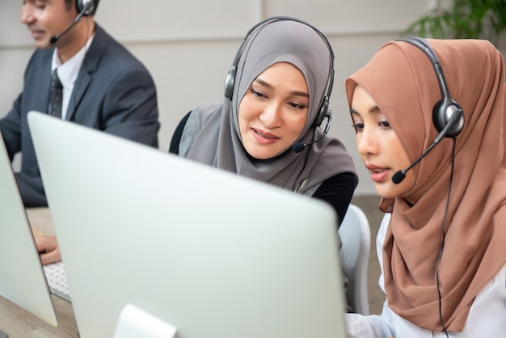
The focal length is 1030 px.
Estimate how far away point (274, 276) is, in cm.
122.9
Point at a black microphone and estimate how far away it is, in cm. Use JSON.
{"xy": [436, 141], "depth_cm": 162.9}
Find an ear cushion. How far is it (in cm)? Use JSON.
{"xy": [445, 116], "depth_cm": 162.4}
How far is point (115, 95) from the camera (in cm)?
257.6
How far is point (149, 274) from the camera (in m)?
1.352
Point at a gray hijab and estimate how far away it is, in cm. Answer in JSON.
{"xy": [225, 112], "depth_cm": 206.8}
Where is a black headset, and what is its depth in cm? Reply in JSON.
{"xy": [261, 25], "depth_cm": 199.8}
